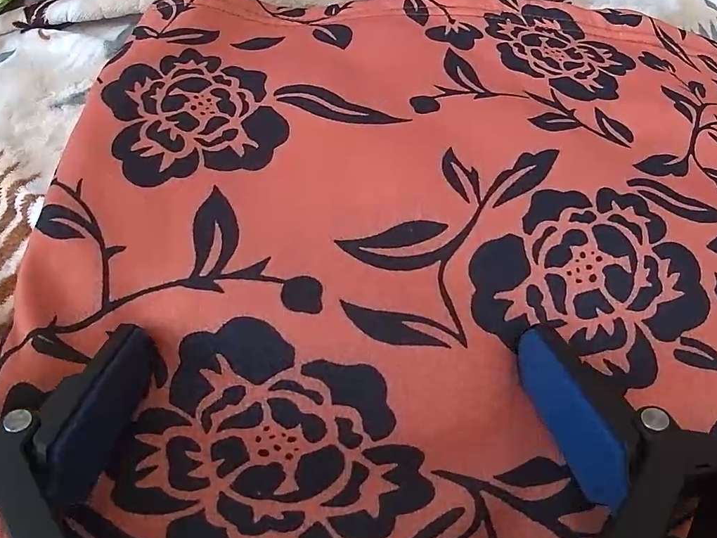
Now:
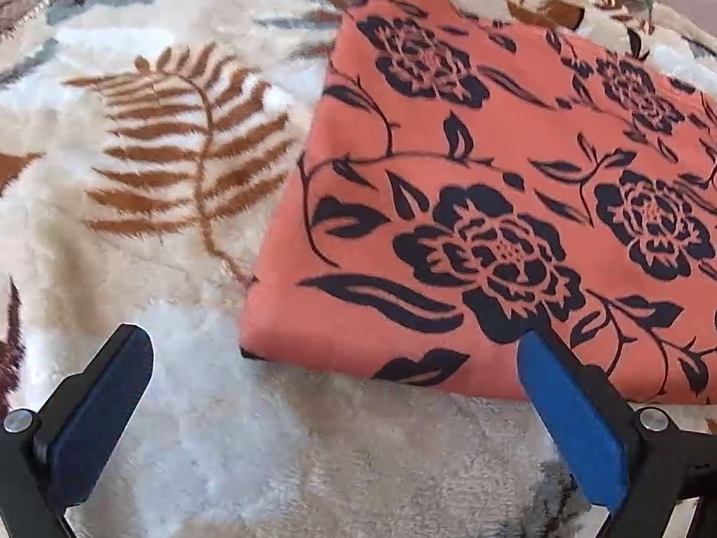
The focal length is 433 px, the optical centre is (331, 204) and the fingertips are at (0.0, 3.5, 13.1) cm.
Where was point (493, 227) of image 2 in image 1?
[257, 401]
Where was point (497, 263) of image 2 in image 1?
[247, 466]
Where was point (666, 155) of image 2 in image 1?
[611, 134]
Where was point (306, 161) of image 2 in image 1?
[7, 340]
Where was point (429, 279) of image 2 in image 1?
[129, 501]
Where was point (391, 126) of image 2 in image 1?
[111, 255]
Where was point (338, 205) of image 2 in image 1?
[37, 393]
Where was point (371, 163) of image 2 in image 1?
[83, 325]
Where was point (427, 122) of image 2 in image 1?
[170, 223]
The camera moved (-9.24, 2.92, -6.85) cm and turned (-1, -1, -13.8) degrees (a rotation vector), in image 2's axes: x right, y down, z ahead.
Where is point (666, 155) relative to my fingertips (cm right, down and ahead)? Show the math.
Same point in image 1: (611, 134)
Lens distortion: too large to triangulate
Estimated depth ≈ 21.1 cm
Right of the camera ≈ 21.0 cm
Down from the camera ≈ -3.1 cm
Offset = (right, down, depth) − fingertips = (21.0, -3.1, 21.1) − (0.0, 3.5, 13.1) = (21.0, -6.6, 8.0) cm
Between the fingers? no
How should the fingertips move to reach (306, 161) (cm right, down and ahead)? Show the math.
Same point in image 1: (7, 340)
Lens distortion: too large to triangulate
Estimated depth ≈ 16.5 cm
Right of the camera = (x − centre x) × depth / focal length = (306 − 331) × 16.5 / 433 = -1.0 cm
Down from the camera = (y − centre y) × depth / focal length = (161 − 204) × 16.5 / 433 = -1.6 cm
Offset = (right, down, depth) − fingertips = (-1.0, -1.6, 16.5) − (0.0, 3.5, 13.1) = (-1.0, -5.1, 3.4) cm
Between the fingers? no
